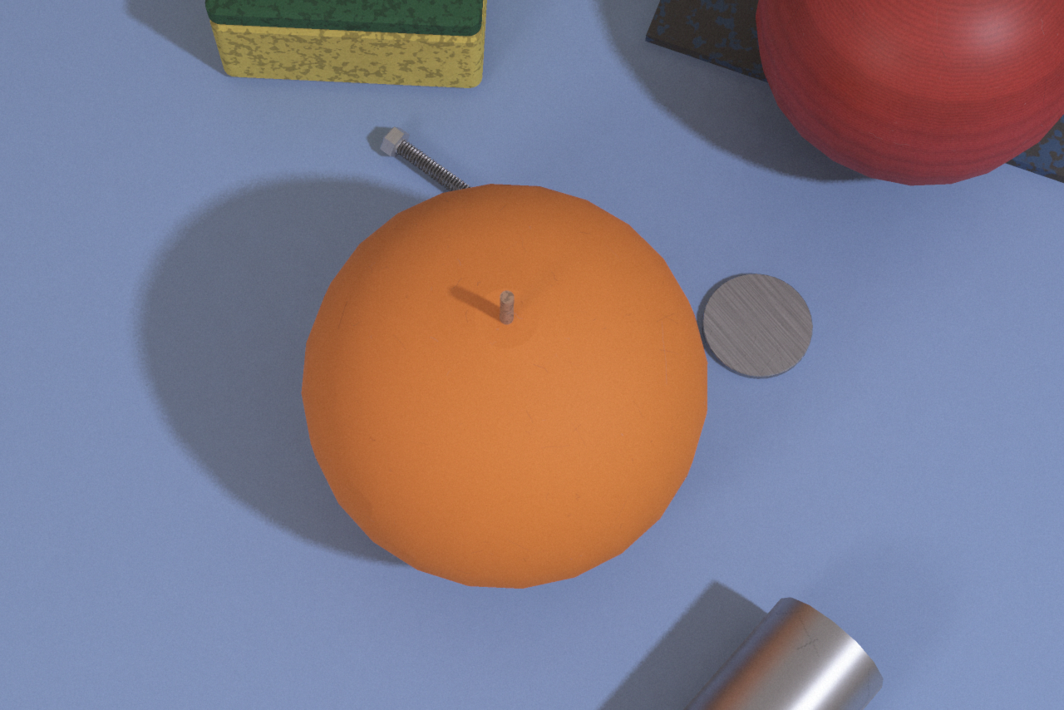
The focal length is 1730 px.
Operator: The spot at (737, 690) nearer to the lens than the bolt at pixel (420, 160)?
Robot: yes
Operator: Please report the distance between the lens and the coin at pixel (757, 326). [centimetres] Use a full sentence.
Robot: The coin at pixel (757, 326) is at a depth of 39.1 cm.
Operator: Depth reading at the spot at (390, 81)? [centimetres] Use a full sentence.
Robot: The spot at (390, 81) appears at a camera distance of 41.0 cm.
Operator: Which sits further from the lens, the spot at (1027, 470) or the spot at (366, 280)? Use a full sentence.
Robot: Between the spot at (1027, 470) and the spot at (366, 280), the one that lies farther from the camera is the spot at (1027, 470).
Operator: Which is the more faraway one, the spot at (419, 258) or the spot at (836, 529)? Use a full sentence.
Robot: Of the spot at (419, 258) and the spot at (836, 529), the one sitting further away is the spot at (836, 529).
